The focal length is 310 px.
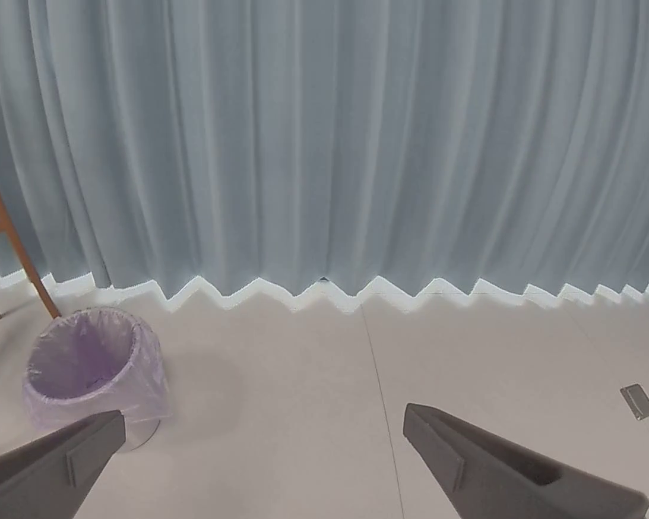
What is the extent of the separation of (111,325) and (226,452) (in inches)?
13.60

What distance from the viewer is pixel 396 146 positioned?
0.75 m

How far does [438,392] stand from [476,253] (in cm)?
45.0

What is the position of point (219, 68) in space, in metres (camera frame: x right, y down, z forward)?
(-0.222, -0.433, 0.593)

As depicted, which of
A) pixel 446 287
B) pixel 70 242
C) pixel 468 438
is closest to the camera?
pixel 468 438

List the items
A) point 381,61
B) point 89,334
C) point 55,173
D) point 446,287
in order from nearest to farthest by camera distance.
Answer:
point 89,334 < point 381,61 < point 55,173 < point 446,287

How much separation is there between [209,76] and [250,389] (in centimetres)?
71.7

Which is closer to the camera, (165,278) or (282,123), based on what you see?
(282,123)

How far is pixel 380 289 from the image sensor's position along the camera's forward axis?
3.400ft

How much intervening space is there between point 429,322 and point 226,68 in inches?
34.54

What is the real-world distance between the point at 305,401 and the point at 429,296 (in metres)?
0.57

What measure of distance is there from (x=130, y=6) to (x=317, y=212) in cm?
69.8

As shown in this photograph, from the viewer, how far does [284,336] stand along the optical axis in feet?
2.70

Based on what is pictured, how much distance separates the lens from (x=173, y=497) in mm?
431

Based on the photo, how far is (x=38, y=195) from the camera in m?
0.66

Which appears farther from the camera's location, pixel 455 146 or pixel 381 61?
pixel 455 146

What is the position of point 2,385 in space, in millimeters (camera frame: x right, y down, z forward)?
(-845, 347, 499)

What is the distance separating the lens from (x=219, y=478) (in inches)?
18.99

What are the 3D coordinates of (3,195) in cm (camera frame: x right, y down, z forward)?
(-99.8, -21.3, 62.7)

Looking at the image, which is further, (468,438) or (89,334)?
(89,334)

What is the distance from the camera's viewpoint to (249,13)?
585 millimetres

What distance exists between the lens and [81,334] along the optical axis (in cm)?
47.5

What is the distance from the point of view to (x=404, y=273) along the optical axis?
951 mm
